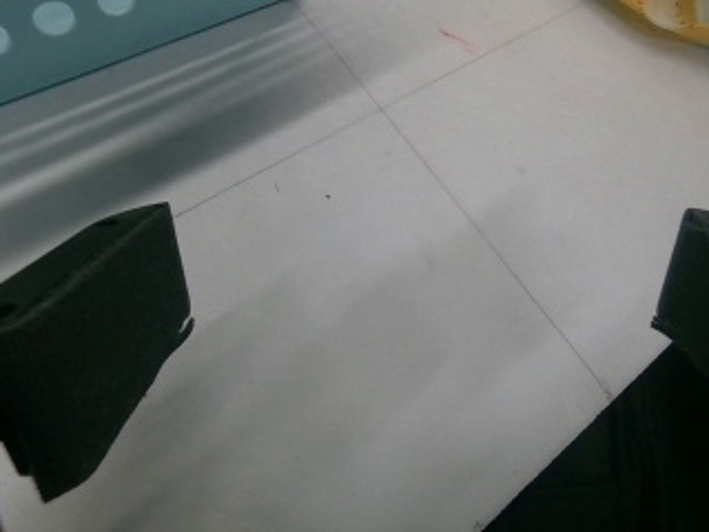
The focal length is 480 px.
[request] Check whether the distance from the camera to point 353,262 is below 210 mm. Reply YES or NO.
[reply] YES
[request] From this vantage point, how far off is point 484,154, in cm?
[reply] ~15.1 cm
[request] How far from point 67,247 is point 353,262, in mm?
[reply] ~74 mm
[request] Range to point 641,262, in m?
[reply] ~0.144 m
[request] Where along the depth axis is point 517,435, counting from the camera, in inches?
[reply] ~4.8 in
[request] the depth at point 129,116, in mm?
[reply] ~140 mm
